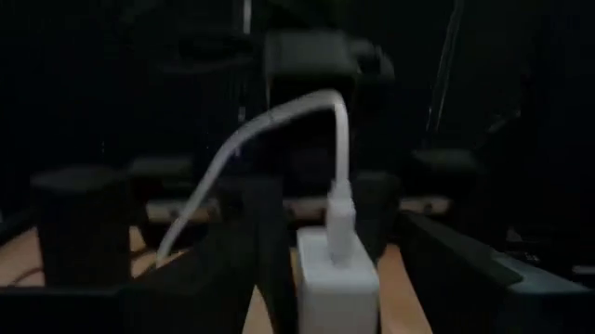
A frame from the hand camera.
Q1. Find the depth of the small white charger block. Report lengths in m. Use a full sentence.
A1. The z-distance from the camera to the small white charger block is 0.09 m.

